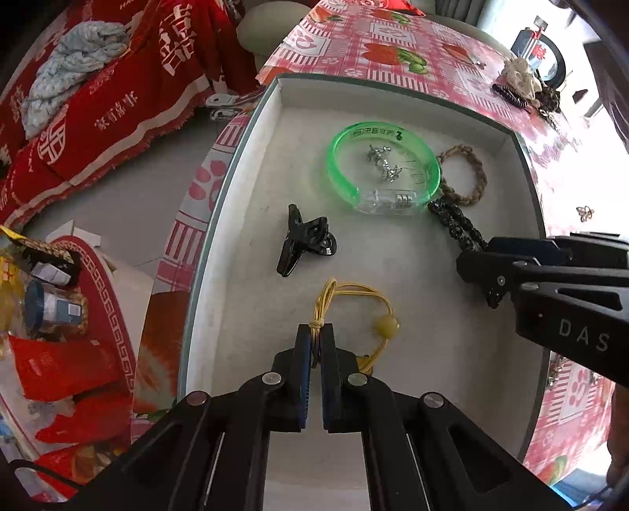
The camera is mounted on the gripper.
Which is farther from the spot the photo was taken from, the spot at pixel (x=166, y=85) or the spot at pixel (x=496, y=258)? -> spot at pixel (x=166, y=85)
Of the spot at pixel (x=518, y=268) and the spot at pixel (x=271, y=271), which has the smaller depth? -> spot at pixel (x=518, y=268)
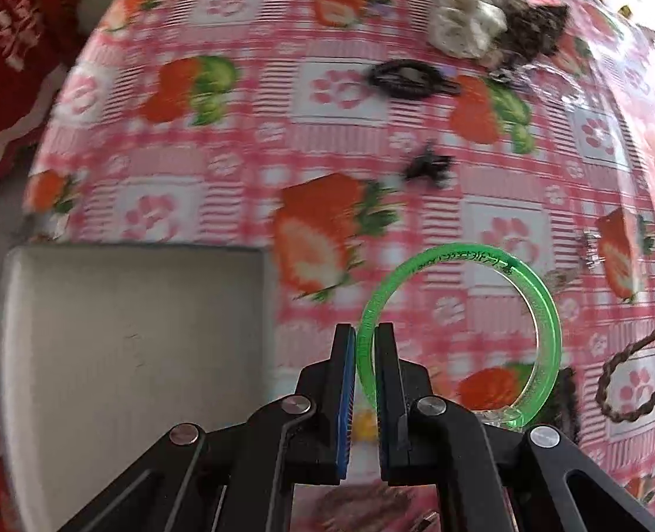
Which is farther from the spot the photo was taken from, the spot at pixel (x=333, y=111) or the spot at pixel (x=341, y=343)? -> spot at pixel (x=333, y=111)
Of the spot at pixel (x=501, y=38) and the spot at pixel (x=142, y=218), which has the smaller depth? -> spot at pixel (x=142, y=218)
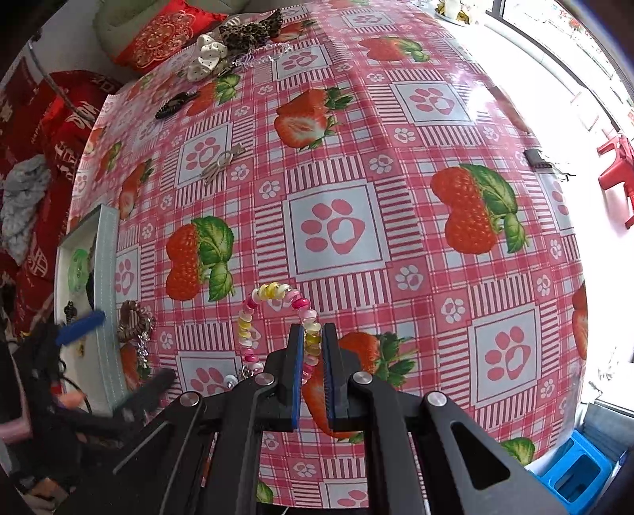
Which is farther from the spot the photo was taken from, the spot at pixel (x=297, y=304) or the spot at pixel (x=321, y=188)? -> spot at pixel (x=321, y=188)
